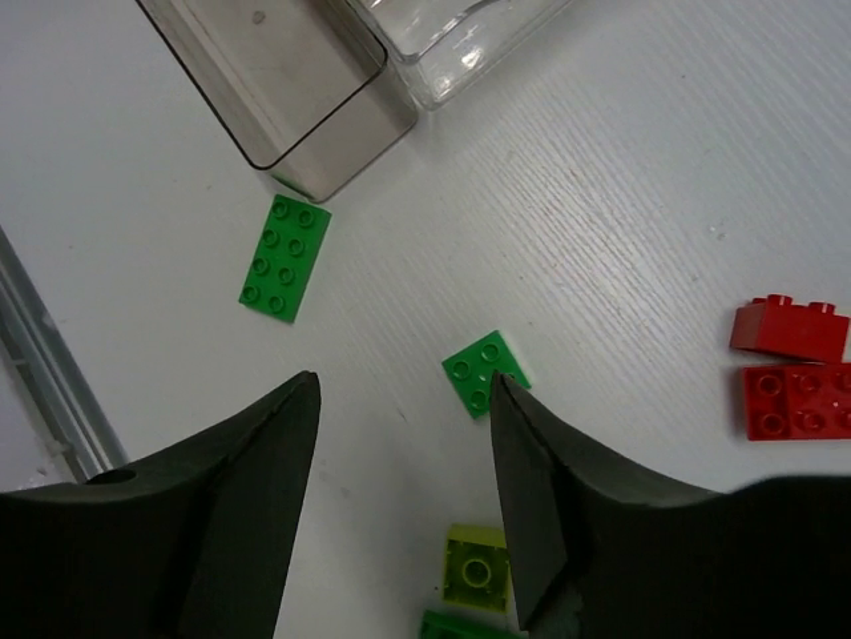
1. If the red lego located at <778, 326> slid into the small green brick located at <297, 225>, which way would the small green brick located at <297, 225> get knocked from the camera's view, left or right?
Left.
2. Which half of the photo, left or right, would you crop off to get rid of the small green brick located at <297, 225>?
Left.
